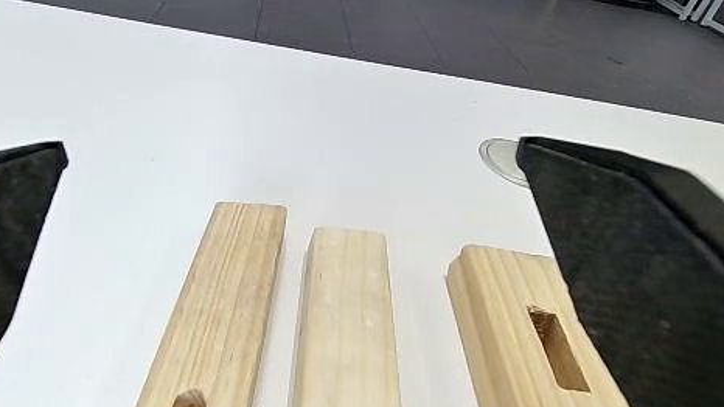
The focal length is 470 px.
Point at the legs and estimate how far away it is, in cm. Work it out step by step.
Location: (341, 358)
Endpoints: (295, 362), (396, 362)
Span in the image = 396 - 295 = 101 px
Real span ~ 4.0 cm
Depth = focal length * real span / span in the image = 470 * 4.0 / 101 = 18.6 cm
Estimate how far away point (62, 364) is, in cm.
17.9
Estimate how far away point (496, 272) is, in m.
0.230
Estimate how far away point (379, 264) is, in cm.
22.9
